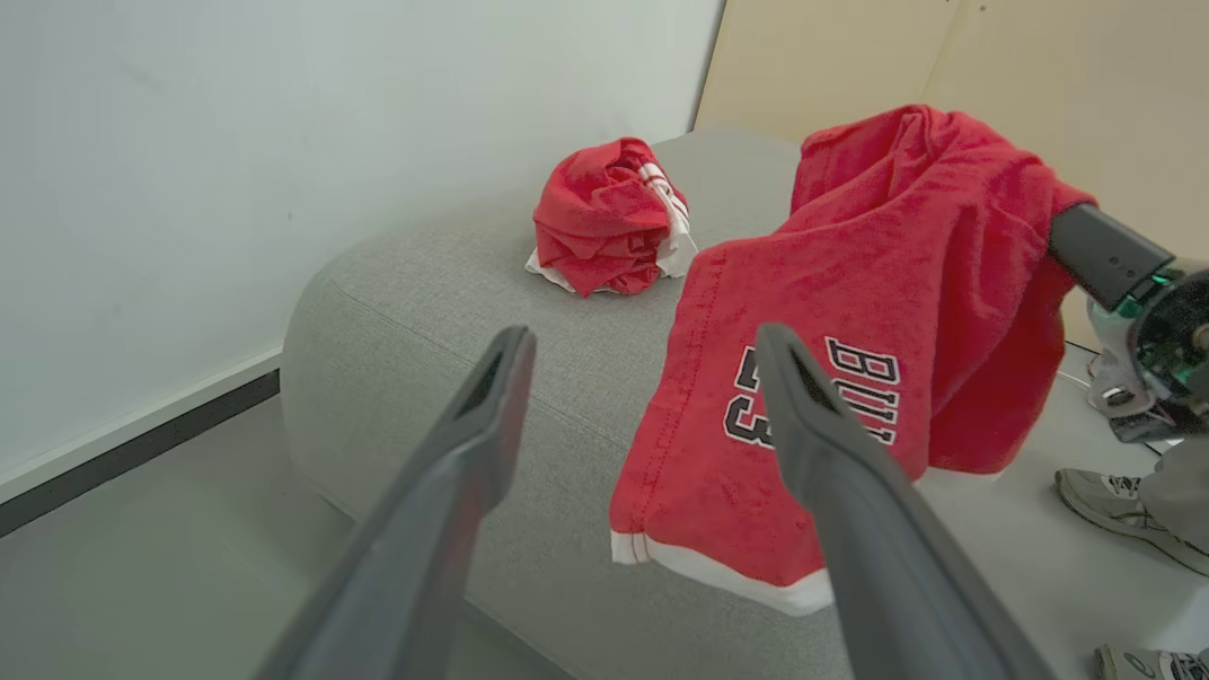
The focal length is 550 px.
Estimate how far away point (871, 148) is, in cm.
23.4
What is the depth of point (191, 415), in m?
0.650
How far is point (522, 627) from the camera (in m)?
0.455
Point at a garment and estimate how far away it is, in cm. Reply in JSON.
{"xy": [612, 213], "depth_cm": 41.5}
